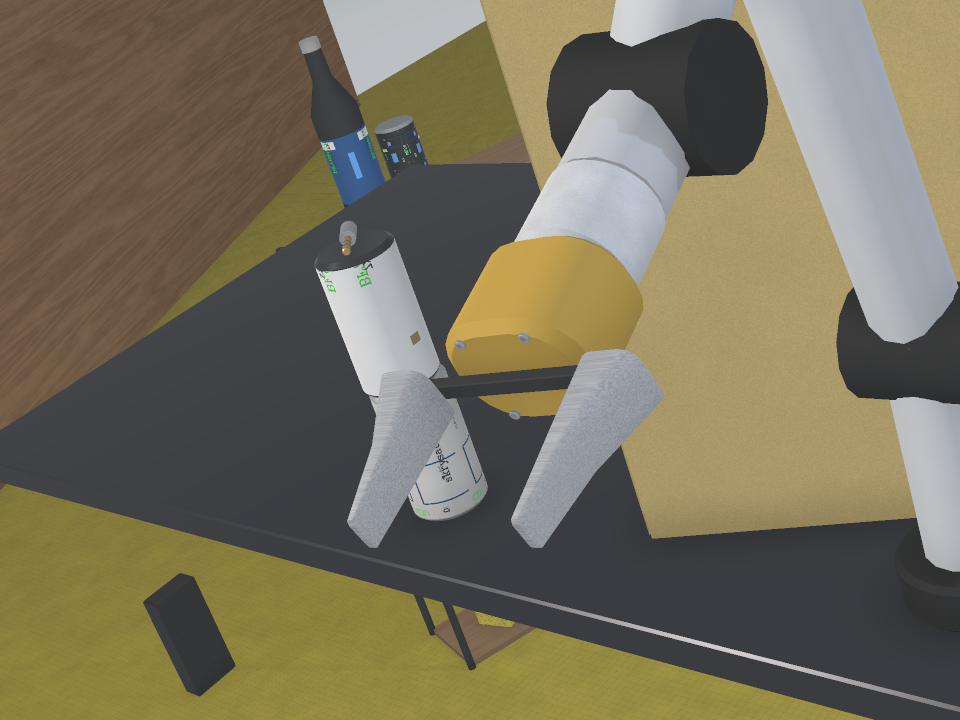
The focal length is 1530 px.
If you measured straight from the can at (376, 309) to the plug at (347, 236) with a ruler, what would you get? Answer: 6 centimetres
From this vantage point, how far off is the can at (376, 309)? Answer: 118 centimetres
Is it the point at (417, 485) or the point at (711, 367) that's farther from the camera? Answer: the point at (417, 485)
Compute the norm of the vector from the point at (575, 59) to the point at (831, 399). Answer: 41 centimetres
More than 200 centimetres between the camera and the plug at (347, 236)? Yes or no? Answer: no
